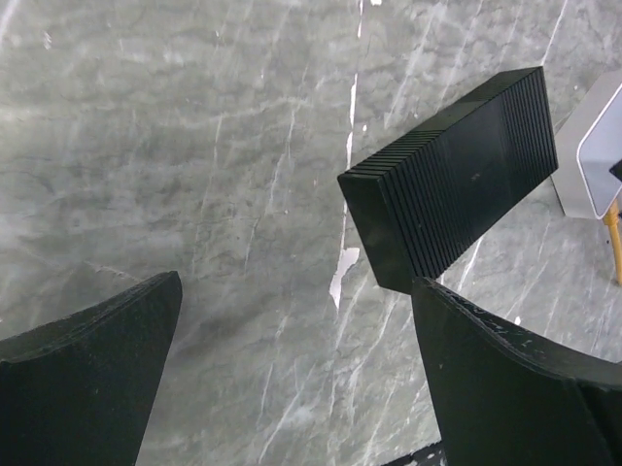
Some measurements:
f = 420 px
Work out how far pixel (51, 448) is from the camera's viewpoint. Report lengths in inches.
3.0 in
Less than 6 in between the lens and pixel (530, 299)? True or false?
false
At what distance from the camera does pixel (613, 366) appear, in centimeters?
7.4 cm
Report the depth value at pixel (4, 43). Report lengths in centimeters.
12.6 cm
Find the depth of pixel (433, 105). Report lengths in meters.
0.231 m
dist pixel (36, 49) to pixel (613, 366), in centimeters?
17.1 cm
